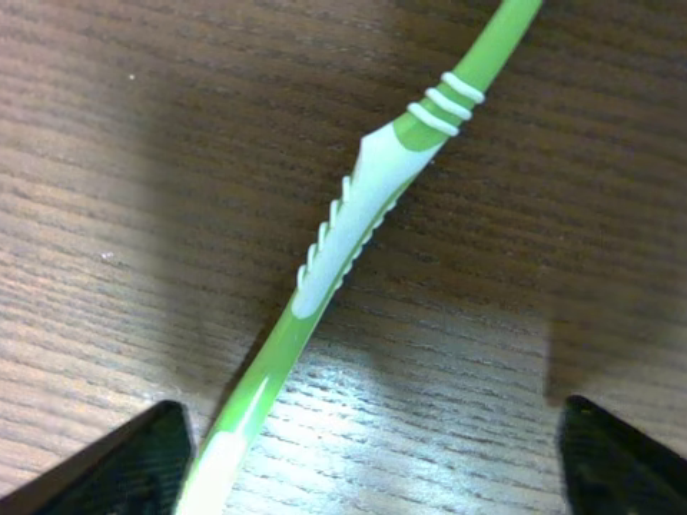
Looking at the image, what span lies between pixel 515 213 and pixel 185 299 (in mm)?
71

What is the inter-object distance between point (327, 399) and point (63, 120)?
80 millimetres

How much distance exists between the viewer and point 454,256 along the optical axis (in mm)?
93

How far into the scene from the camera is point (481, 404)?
0.333ft

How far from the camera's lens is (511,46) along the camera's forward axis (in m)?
0.080

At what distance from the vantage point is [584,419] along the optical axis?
0.271 ft

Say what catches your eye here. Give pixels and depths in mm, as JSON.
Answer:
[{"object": "green toothbrush", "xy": [348, 246], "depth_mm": 90}]

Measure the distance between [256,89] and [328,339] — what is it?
53mm

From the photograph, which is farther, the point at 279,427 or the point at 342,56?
the point at 279,427

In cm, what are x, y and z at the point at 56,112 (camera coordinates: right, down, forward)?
(-5.7, -2.9, 9.4)

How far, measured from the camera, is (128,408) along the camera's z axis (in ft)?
0.366

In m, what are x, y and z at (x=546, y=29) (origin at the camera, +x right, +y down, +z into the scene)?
(0.036, -0.040, 0.080)

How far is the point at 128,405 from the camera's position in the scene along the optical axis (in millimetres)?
111

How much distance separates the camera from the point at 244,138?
0.300 ft

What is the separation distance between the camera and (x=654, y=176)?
85mm

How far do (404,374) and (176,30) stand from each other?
8.2 cm
